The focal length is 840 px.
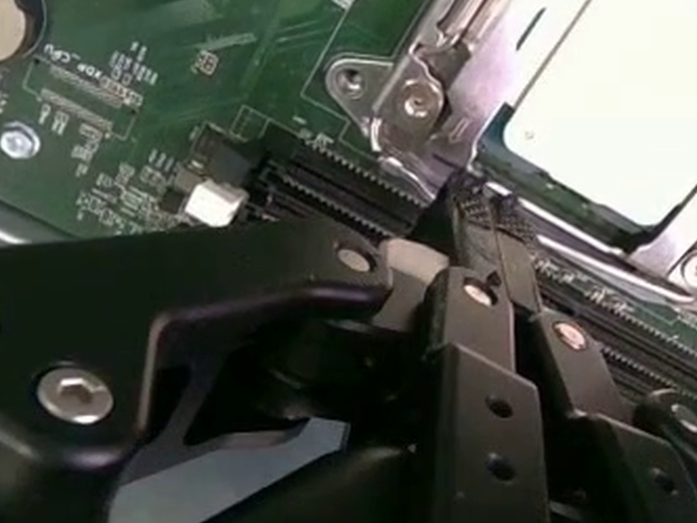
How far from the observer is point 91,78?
0.17 metres

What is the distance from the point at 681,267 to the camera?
6.65 inches

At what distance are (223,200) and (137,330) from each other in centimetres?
7.9

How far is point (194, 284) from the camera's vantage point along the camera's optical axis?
9.2 centimetres

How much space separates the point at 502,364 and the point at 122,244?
0.158ft

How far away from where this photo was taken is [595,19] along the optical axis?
142 mm

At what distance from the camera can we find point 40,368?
0.239 ft

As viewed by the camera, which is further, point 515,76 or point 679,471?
point 515,76

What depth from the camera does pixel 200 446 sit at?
0.329ft

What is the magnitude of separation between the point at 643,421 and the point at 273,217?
89 millimetres

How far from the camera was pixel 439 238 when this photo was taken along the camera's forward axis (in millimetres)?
146

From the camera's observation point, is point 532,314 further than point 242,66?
No

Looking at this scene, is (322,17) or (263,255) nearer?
(263,255)

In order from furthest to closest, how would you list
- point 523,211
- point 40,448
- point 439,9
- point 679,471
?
1. point 523,211
2. point 439,9
3. point 679,471
4. point 40,448

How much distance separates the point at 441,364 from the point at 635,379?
4.35 inches

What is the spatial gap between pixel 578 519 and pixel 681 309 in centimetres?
10.4

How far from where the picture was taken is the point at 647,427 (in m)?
0.11

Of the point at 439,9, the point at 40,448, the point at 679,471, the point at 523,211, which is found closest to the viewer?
the point at 40,448

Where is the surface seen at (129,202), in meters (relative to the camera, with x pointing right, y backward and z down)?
(-0.046, -0.181, -0.012)

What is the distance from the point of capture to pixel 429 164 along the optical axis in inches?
6.47

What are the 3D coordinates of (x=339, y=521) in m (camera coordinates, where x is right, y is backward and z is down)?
(-0.001, -0.076, 0.024)

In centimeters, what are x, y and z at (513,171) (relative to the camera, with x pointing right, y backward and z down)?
(3.3, -16.4, -1.8)

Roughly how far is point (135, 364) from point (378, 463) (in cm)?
2.6
